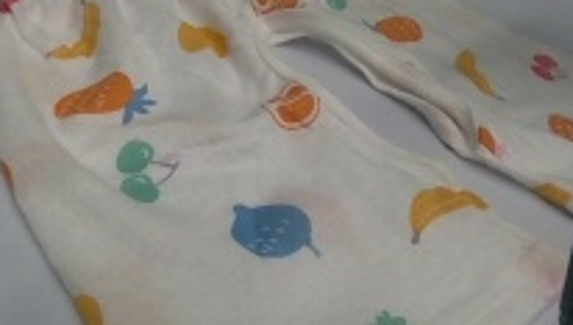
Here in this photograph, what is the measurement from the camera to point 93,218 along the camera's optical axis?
0.196 m

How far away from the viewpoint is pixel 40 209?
0.193 metres

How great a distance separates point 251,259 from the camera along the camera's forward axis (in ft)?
0.656

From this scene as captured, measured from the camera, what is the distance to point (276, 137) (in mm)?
248

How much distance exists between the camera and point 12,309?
0.165 meters

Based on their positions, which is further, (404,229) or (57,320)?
(404,229)

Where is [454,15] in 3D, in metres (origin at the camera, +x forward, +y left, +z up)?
(0.394, -0.104, 0.092)

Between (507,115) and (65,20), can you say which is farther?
(507,115)

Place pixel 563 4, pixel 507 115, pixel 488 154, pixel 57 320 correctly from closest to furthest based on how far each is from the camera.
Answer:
pixel 57 320 → pixel 488 154 → pixel 507 115 → pixel 563 4

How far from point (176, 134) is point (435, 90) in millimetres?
131

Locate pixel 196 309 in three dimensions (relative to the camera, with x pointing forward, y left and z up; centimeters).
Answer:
(17.9, 2.7, -4.4)

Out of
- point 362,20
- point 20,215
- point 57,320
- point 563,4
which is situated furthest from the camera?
point 563,4

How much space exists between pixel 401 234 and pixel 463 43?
180 mm

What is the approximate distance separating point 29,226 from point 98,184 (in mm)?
29

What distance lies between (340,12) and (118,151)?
7.35 inches

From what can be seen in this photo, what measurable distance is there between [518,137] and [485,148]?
2.5 cm

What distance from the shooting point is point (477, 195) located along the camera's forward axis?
251 mm

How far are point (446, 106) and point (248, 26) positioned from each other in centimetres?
10.2

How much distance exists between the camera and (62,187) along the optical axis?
0.202 meters

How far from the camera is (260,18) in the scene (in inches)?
12.13

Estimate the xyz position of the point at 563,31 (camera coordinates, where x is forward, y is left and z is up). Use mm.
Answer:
(413, -177, 84)

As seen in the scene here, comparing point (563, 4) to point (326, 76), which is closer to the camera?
point (326, 76)

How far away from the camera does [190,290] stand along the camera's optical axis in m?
0.184
